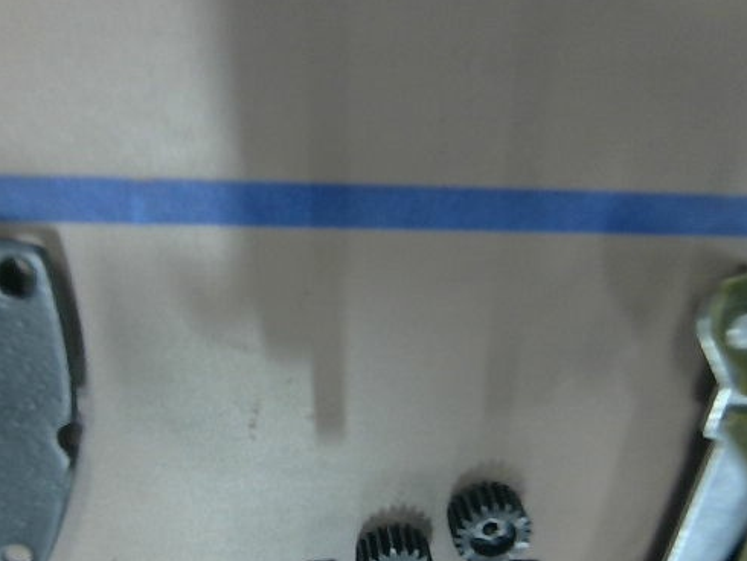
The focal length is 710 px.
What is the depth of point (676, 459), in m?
0.199
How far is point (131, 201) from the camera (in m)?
0.152
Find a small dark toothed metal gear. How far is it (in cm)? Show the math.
Position in the image: (490, 522)
Edge pixels: (454, 541), (521, 507)
Apparent span = √((521 - 454)² + (541 - 507)²) = 75 px
Real span ≈ 2.0 cm
Depth = focal length × real span / apparent span = 710 × 2.0 / 75 = 18.9 cm
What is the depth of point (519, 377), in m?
0.182
